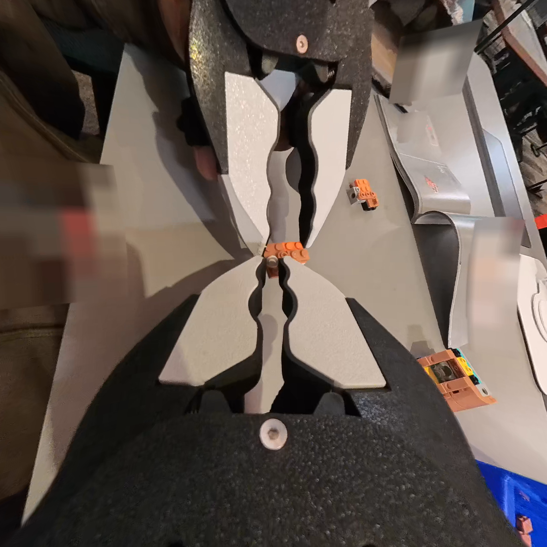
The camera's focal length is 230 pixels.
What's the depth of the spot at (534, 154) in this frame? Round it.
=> 376 centimeters.
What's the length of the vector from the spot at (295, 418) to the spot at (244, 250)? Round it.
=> 14 centimeters.
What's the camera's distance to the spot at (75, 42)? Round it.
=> 25 centimeters.
